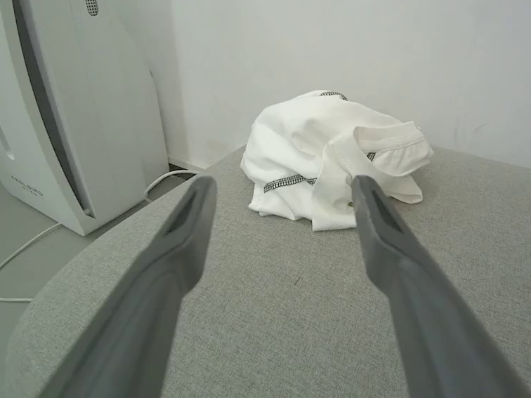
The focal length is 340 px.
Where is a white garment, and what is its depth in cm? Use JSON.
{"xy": [324, 140], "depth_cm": 32.2}
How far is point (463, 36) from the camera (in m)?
0.594
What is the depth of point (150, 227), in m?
0.353
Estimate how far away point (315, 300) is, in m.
0.263
